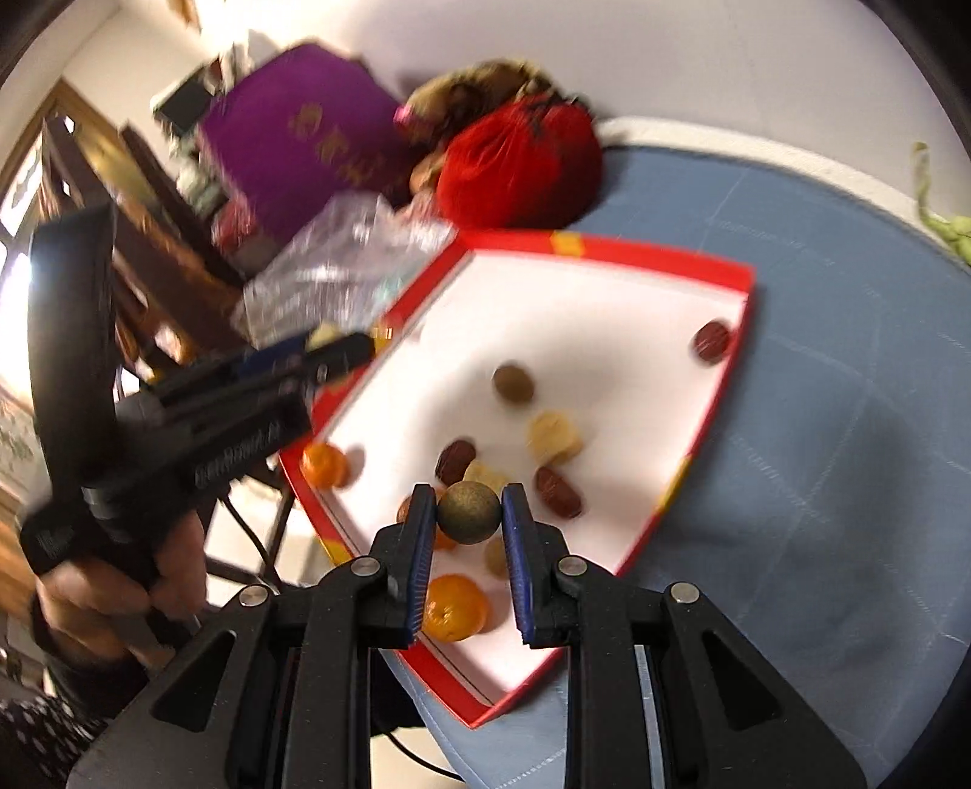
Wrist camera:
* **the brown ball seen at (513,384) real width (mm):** 21
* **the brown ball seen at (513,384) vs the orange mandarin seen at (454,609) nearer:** orange mandarin
